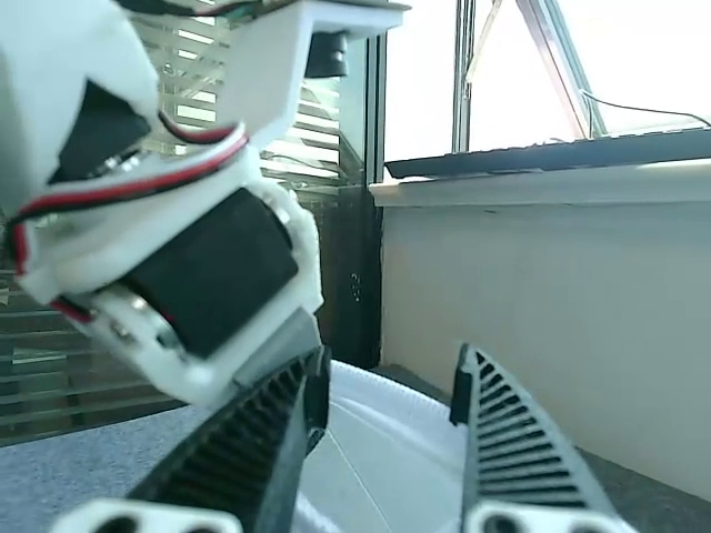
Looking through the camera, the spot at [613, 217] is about 43 centimetres away.
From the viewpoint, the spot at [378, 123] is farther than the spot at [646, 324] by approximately 28 centimetres.
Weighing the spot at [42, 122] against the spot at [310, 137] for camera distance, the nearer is the spot at [42, 122].
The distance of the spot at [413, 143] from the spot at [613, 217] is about 38 centimetres.
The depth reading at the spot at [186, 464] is 8 centimetres.
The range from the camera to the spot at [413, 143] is 75 centimetres.
